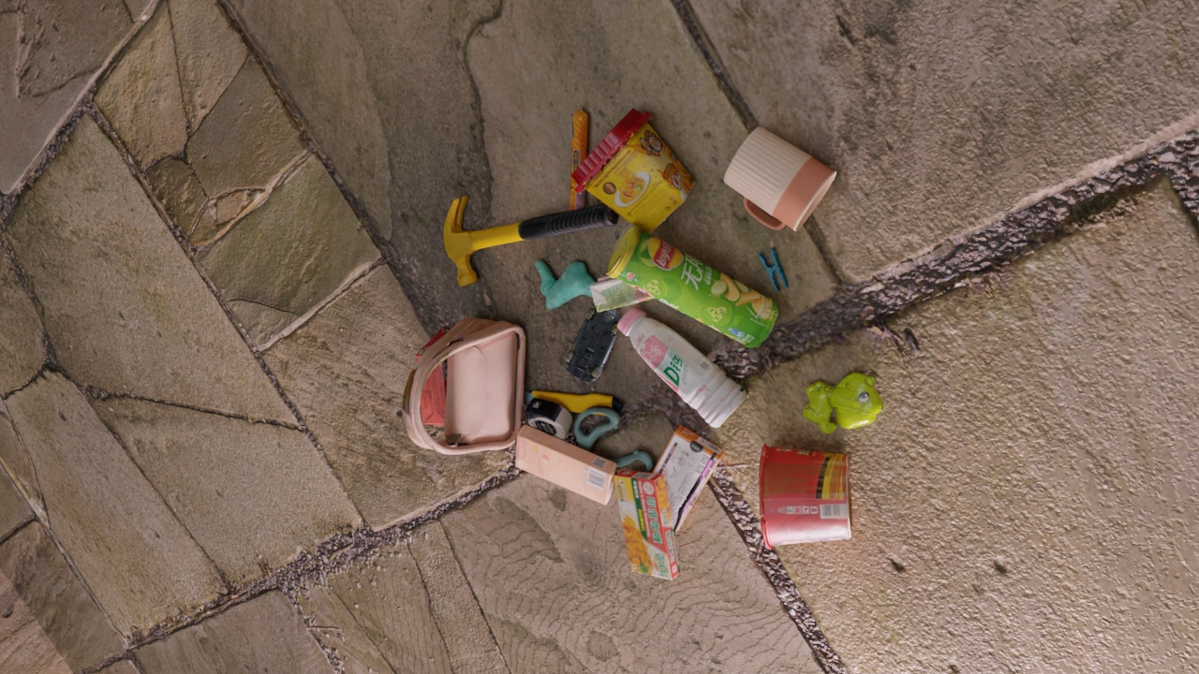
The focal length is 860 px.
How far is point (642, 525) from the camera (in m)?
1.25
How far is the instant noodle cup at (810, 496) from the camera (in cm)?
112.1
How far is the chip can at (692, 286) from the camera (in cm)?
108.0
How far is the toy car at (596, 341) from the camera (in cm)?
123.3
